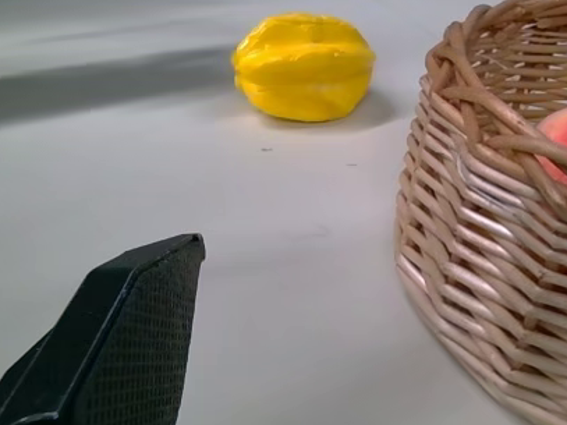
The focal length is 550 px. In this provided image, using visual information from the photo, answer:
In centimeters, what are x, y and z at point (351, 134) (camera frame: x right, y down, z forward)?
(4.4, -5.0, 35.3)

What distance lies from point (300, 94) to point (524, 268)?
20.5cm

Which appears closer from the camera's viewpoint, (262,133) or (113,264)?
(113,264)

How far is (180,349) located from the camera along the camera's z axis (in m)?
0.09

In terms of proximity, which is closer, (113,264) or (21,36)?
(113,264)

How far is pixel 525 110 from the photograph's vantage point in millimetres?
283

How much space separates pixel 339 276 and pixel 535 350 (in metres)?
0.09

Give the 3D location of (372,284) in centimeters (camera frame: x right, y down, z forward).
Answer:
(3.9, 3.2, 23.8)

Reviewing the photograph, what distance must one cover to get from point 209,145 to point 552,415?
0.23 m

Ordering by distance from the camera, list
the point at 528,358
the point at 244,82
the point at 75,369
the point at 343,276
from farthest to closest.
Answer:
the point at 244,82
the point at 343,276
the point at 528,358
the point at 75,369

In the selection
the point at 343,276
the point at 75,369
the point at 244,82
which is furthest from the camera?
the point at 244,82

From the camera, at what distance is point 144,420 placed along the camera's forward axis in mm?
73

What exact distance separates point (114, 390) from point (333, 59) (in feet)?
0.98

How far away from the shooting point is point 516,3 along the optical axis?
0.817 feet

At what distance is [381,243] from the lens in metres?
0.26

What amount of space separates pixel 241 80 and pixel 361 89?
0.260 feet

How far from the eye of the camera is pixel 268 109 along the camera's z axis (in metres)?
0.34

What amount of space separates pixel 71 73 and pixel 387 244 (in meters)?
0.27

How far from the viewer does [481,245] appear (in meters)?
0.17

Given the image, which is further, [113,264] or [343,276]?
[343,276]

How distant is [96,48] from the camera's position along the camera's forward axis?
1.443 feet

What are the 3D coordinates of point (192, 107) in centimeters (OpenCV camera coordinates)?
(-5.8, -6.8, 36.8)

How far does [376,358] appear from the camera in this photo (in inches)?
8.04
